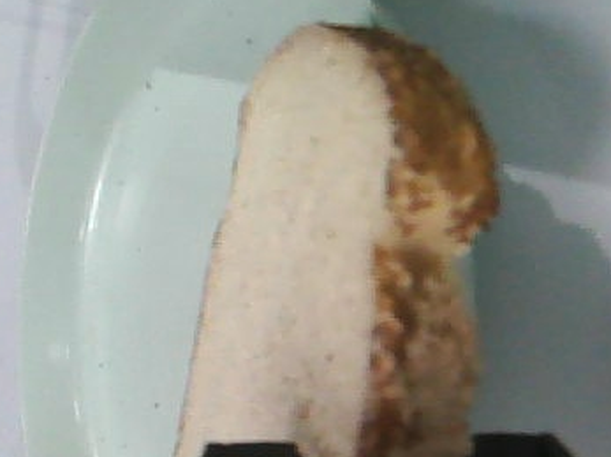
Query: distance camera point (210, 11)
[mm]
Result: 224
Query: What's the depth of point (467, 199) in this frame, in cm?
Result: 10.7
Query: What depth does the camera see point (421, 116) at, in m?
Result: 0.109
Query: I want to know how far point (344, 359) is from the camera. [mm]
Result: 110
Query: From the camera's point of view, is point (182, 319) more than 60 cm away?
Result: Nope
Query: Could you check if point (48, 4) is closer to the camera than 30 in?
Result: Yep
